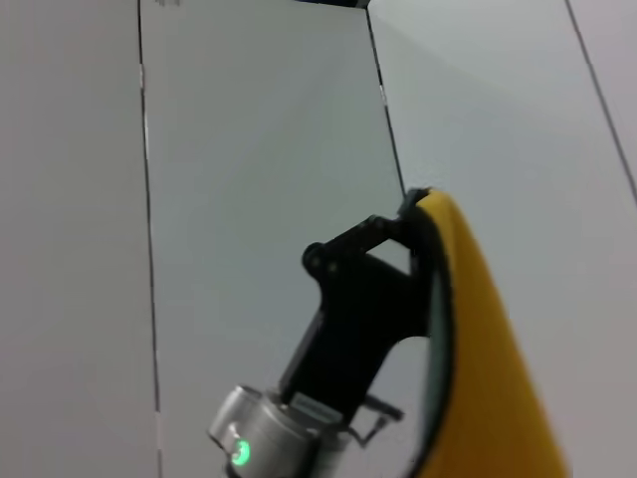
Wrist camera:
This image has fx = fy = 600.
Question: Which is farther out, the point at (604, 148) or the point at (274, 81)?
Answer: The point at (274, 81).

